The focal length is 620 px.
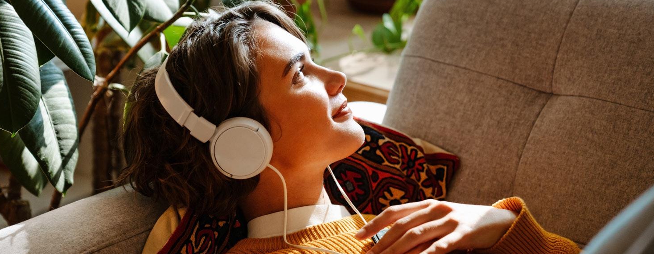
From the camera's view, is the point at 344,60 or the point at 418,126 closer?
the point at 418,126

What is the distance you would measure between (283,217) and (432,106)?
0.45 m

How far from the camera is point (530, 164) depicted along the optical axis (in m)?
1.22

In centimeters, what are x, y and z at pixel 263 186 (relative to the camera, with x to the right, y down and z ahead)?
(-11, 11, 110)

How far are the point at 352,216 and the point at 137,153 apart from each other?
40 cm

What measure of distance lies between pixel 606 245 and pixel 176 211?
79cm

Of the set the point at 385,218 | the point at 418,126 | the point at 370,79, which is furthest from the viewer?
the point at 370,79

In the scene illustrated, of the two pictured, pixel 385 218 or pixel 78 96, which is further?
pixel 78 96

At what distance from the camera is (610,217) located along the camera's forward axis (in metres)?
1.14

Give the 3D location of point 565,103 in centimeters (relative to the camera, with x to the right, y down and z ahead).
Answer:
(46, -5, 121)

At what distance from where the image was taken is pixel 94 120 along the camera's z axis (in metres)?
1.80

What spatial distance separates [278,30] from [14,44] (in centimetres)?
43

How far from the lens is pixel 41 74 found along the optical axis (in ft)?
3.56

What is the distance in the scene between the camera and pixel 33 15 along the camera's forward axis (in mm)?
895

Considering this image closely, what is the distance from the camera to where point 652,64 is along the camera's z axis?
1115 mm

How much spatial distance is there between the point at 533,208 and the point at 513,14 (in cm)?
39

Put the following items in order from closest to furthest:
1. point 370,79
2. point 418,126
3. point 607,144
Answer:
1. point 607,144
2. point 418,126
3. point 370,79

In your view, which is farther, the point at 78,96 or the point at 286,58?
the point at 78,96

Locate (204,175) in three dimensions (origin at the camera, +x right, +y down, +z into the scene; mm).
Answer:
(-208, 83, 1037)

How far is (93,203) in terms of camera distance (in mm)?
1037

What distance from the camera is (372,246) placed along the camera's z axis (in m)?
1.05

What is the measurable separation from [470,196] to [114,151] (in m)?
1.07

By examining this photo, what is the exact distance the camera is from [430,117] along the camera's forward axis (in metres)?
1.34
